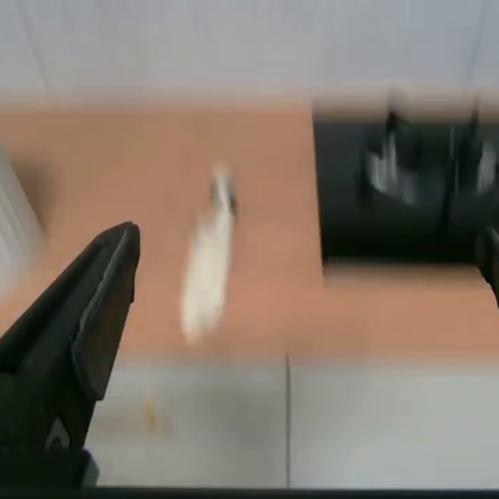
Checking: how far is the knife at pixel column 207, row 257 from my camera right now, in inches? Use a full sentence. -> The camera sees the knife at pixel column 207, row 257 at a depth of 19.9 inches.
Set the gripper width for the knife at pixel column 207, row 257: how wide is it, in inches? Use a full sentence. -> The breadth of the knife at pixel column 207, row 257 is about 2.0 inches.
